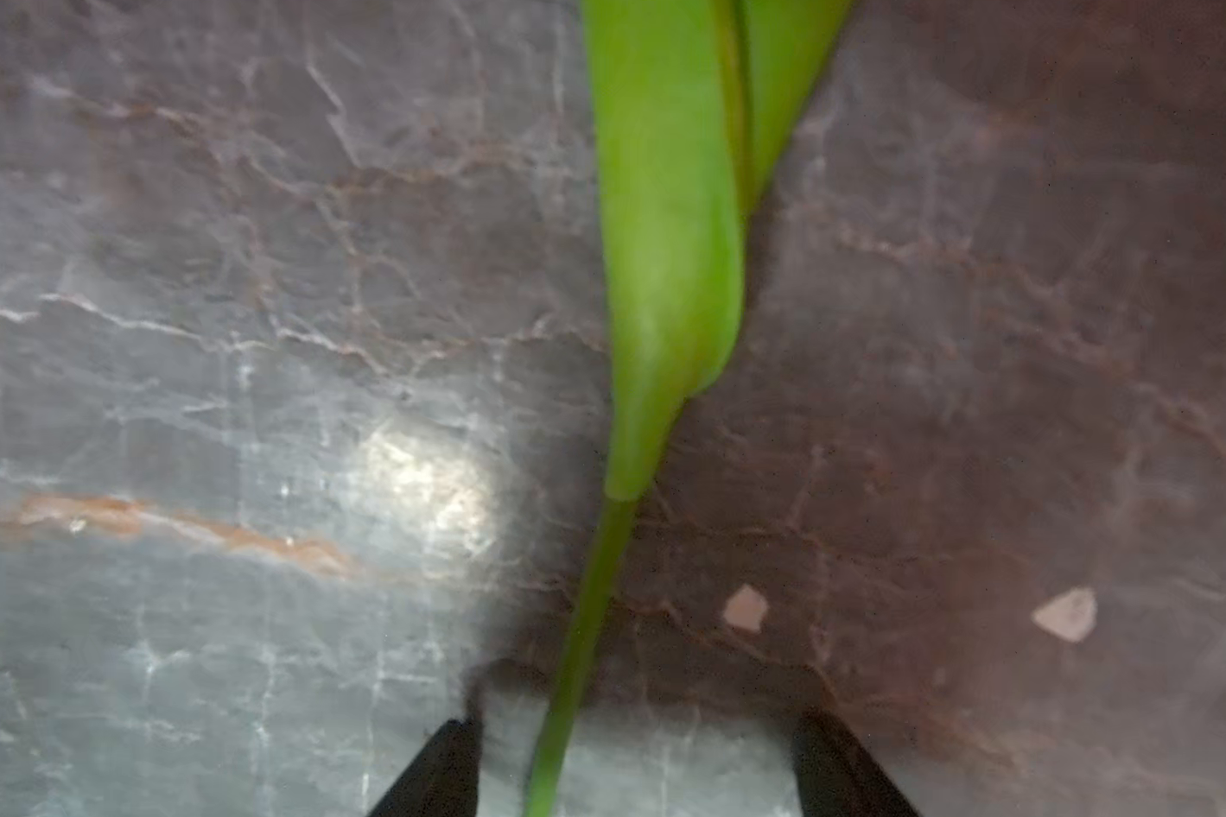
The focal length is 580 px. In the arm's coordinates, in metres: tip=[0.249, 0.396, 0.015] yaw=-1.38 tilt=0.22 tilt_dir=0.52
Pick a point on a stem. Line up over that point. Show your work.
Stem: at (574, 680)
Going straight down, the gripper lands at: (635, 742)
Error right in the picture ~ -0.010 m
Error up in the picture ~ 0.011 m
Picture right, in the arm's axes = (cos(yaw), sin(yaw)) = (cos(-1.38), sin(-1.38)) = (0.190, -0.982)
Picture up, in the arm's axes = (-sin(yaw), cos(yaw)) = (0.982, 0.190)
Move = error right * picture right + error up * picture up = -0.010 * (0.190, -0.982) + 0.011 * (0.982, 0.190) = (0.009, 0.012) m
Goal = tip + move = (0.249, 0.396) + (0.009, 0.012) = (0.258, 0.408) m
Length of the move = sqrt(0.009**2 + 0.012**2) = 0.015 m
Lined up before the move (within 0.02 m)? 0.015 < 0.02, so yes
